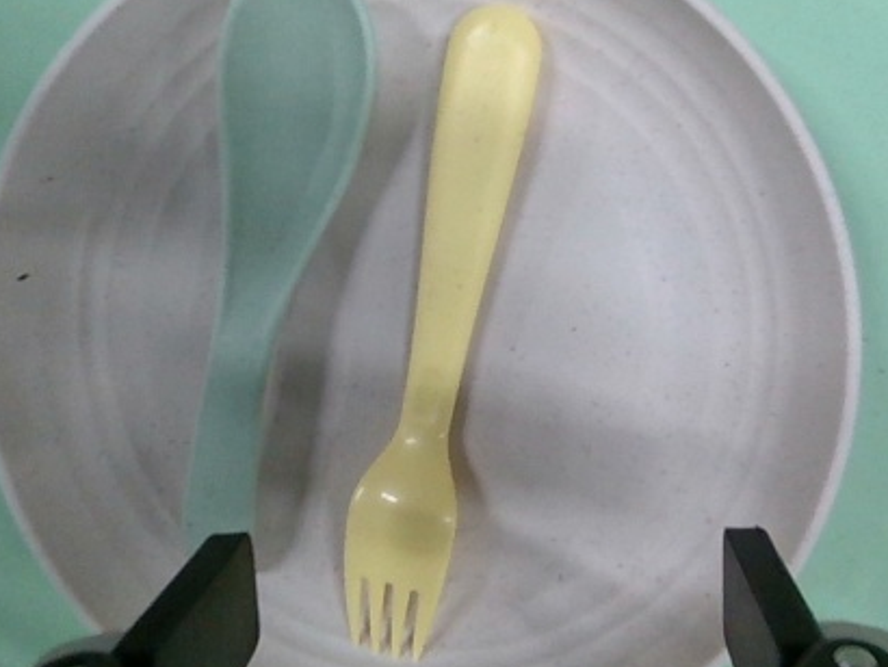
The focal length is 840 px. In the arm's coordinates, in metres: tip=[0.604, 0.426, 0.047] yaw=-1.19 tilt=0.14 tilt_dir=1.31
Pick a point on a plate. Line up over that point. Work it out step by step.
Plate: at (663, 377)
Going straight down, the gripper lands at: (522, 483)
Gap right in the picture ≈ 0.035 m
Gap up in the picture ≈ 0.027 m
Picture right, in the arm's axes = (cos(yaw), sin(yaw)) = (cos(-1.19), sin(-1.19)) = (0.372, -0.928)
Picture up, in the arm's axes = (-sin(yaw), cos(yaw)) = (0.928, 0.372)
Move = gap right · picture right + gap up · picture up = 0.035 · (0.372, -0.928) + 0.027 · (0.928, 0.372) = (0.038, -0.022) m
Goal = tip + move = (0.604, 0.426) + (0.038, -0.022) = (0.642, 0.404) m
Length of the move = √(0.038² + (-0.022)²) = 0.044 m
Already lined up (within 0.02 m)? 0.044 ≥ 0.02, so no
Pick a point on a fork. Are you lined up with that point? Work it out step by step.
Fork: at (399, 529)
Going straight down, the gripper lands at: (522, 483)
Gap right in the picture ≈ -0.028 m
Gap up in the picture ≈ -0.007 m
Picture right, in the arm's axes = (cos(yaw), sin(yaw)) = (cos(-1.19), sin(-1.19)) = (0.372, -0.928)
Picture up, in the arm's axes = (-sin(yaw), cos(yaw)) = (0.928, 0.372)
Move = gap right · picture right + gap up · picture up = -0.028 · (0.372, -0.928) + (-0.007) · (0.928, 0.372) = (-0.017, 0.023) m
Goal = tip + move = (0.604, 0.426) + (-0.017, 0.023) = (0.587, 0.449) m
Length of the move = √((-0.017)² + 0.023²) = 0.029 m
Lined up (within 0.02 m)? 0.029 ≥ 0.02, so no
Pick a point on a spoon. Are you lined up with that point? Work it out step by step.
Spoon: at (297, 74)
Going straight down, the gripper lands at: (522, 483)
Gap right in the picture ≈ -0.046 m
Gap up in the picture ≈ 0.098 m
Picture right, in the arm's axes = (cos(yaw), sin(yaw)) = (cos(-1.19), sin(-1.19)) = (0.372, -0.928)
Picture up, in the arm's axes = (-sin(yaw), cos(yaw)) = (0.928, 0.372)
Move = gap right · picture right + gap up · picture up = -0.046 · (0.372, -0.928) + 0.098 · (0.928, 0.372) = (0.074, 0.079) m
Goal = tip + move = (0.604, 0.426) + (0.074, 0.079) = (0.678, 0.505) m
Length of the move = √(0.074² + 0.079²) = 0.108 m
Lined up (within 0.02 m)? 0.108 ≥ 0.02, so no
